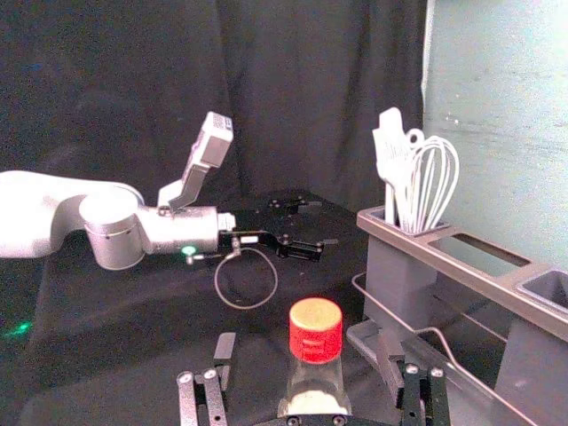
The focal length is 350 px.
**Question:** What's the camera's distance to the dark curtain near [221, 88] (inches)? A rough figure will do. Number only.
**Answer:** 30

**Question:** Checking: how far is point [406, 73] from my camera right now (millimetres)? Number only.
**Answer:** 854

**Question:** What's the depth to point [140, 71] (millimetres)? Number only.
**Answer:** 709

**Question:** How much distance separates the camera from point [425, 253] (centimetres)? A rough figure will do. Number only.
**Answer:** 28

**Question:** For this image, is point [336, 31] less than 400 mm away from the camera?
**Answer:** no

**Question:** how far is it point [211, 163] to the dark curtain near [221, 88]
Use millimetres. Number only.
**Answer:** 472

